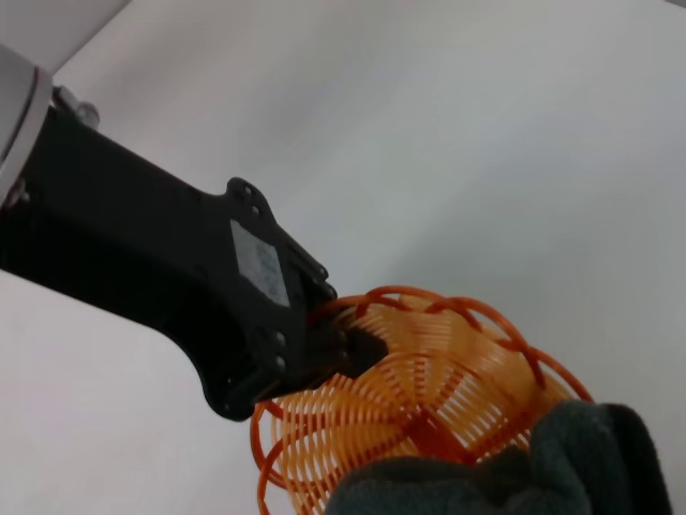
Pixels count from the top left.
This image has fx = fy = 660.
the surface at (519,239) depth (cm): 33.7
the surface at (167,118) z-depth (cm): 47.9
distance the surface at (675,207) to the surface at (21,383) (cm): 37.3
